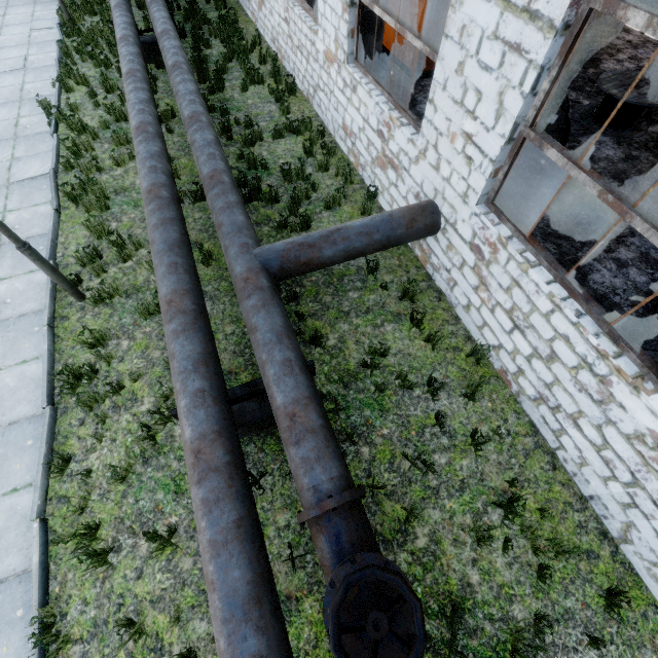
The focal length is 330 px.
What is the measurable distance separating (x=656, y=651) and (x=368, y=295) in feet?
18.2

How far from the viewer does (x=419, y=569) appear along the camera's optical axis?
3.94 m

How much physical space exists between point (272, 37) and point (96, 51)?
18.1 ft

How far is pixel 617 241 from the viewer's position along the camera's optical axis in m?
6.08

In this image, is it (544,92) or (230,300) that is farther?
(230,300)

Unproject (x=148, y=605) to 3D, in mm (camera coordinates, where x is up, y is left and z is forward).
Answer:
(-3165, 2068, 3771)

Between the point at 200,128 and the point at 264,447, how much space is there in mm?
6016

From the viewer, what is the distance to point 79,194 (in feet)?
22.0

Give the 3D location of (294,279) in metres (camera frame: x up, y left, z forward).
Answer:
(0.93, 0.64, 6.14)

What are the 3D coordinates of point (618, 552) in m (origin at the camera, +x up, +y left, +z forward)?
(-2.73, -3.54, 4.02)

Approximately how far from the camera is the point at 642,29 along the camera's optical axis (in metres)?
2.48

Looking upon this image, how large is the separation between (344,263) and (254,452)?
3.71 metres

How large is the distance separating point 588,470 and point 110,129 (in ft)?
37.5

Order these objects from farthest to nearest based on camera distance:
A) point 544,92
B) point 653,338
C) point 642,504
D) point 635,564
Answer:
point 653,338
point 635,564
point 642,504
point 544,92

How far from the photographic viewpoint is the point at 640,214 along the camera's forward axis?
2906 mm

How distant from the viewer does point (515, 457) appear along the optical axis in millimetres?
4574

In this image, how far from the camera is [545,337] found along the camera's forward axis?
161 inches

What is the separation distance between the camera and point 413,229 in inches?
206

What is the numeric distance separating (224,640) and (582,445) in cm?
438

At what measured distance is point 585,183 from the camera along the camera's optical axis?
10.5 ft

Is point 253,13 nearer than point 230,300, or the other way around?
point 230,300

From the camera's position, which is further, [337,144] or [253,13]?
[253,13]

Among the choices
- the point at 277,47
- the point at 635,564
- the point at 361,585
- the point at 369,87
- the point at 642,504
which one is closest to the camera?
the point at 361,585
